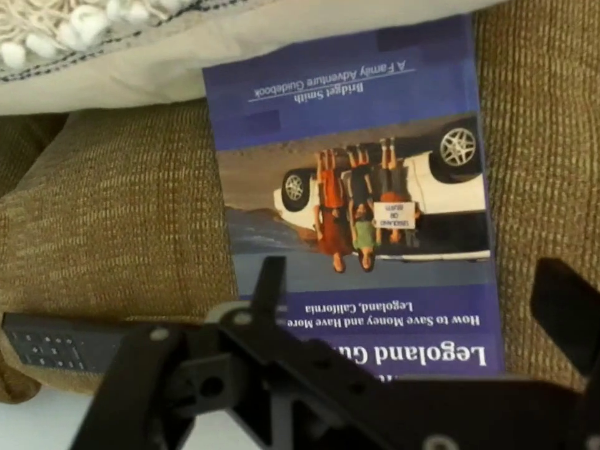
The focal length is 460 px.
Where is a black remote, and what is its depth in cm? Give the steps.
Pixel: (57, 346)
Opposite edges: (67, 370), (72, 319)
Size in pixels = √((72 − 67)² + (370 − 319)²) = 51 px
Physical size ≈ 4.0 cm
Distance = focal length × physical size / size in pixels = 460 × 4.0 / 51 = 36.1 cm
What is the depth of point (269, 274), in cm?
14.0
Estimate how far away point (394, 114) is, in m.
0.26
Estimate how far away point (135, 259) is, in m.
0.33
